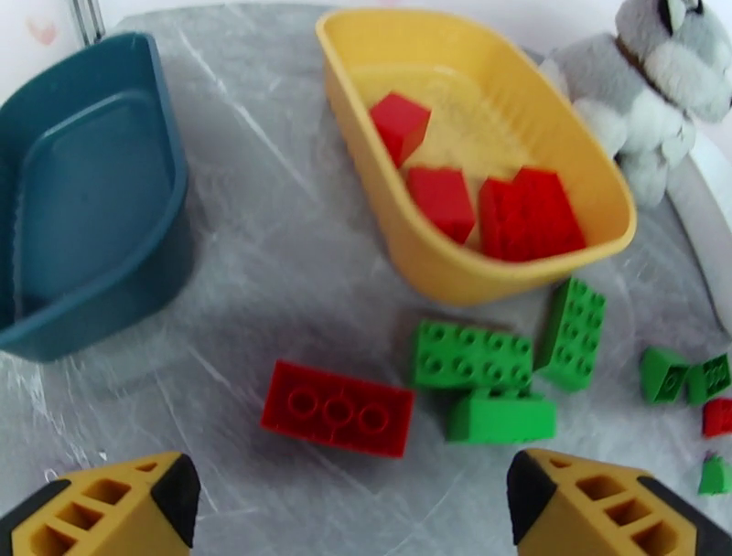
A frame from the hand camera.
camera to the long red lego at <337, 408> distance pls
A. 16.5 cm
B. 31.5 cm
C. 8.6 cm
A.
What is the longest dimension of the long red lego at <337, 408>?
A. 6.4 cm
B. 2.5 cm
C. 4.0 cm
A.
